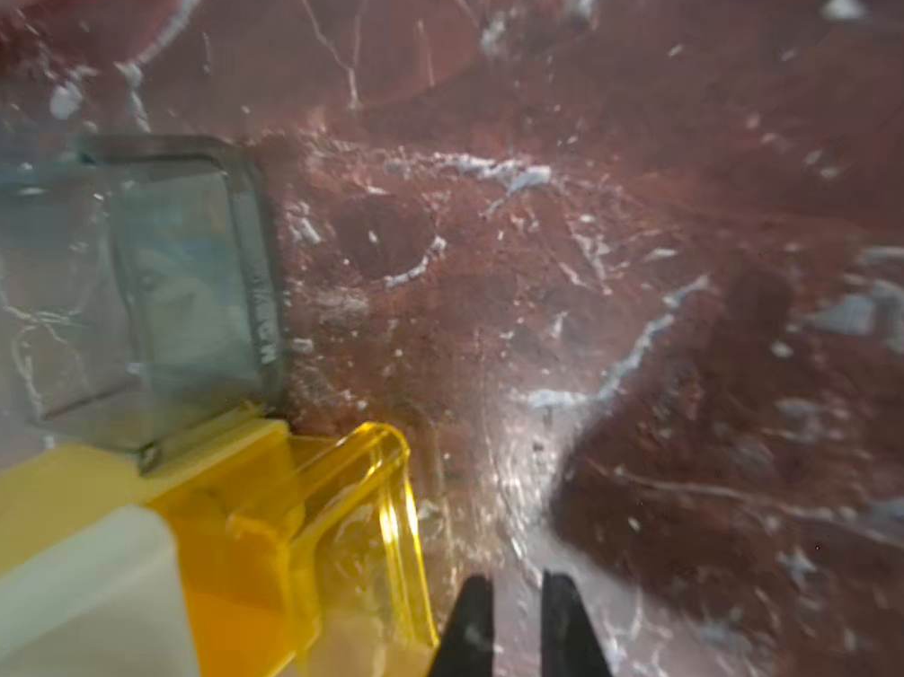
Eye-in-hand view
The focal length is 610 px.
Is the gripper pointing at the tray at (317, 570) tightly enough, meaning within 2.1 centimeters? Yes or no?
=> no
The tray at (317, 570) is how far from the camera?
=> 10.7 centimeters
